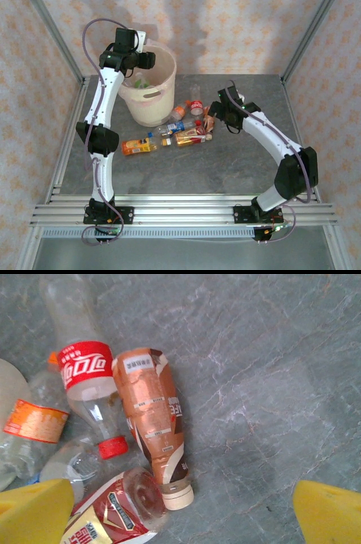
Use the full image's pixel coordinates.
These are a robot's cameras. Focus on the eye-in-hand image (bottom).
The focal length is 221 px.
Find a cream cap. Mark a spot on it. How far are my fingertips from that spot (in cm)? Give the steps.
Where the fingertips would meet: at (183, 489), depth ≈ 9.3 cm
Cream cap: at (178, 498), depth ≈ 21.7 cm
Ahead = object depth − fingertip depth = 21.7 − 9.3 = 12.4 cm
Right of the fingertips ≈ -0.5 cm
Down from the fingertips ≈ 5.5 cm
Total distance = √(ahead² + right² + down²) = √(12.4² + (-0.5)² + 5.5²) = 13.6 cm
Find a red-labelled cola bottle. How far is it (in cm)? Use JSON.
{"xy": [85, 367], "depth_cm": 22.9}
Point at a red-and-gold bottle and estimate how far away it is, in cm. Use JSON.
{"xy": [112, 515], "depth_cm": 19.8}
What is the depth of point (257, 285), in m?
0.253
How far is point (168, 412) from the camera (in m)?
0.211
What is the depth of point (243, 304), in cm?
25.5
